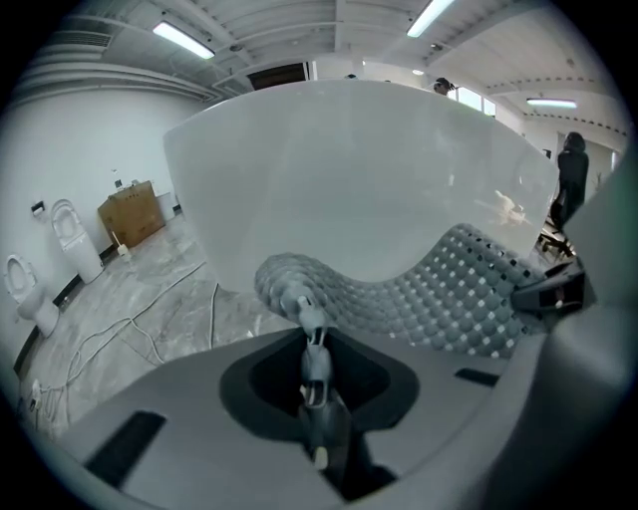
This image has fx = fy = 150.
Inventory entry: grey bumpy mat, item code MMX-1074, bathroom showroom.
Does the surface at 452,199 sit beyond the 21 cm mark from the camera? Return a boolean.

true

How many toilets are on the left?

Two toilets

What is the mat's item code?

MMX-1074

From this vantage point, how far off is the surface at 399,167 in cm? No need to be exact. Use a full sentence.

The z-distance from the camera to the surface at 399,167 is 26 cm.

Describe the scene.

A gripper holds a bumpy grey mat in front of a large, glossy white tub. The room has white walls, strip lights on the ceiling and a marbled grey floor with a cable running across it. Bathroom fixtures and a cardboard box stand along the left wall.

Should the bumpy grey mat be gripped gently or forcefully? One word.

Gently

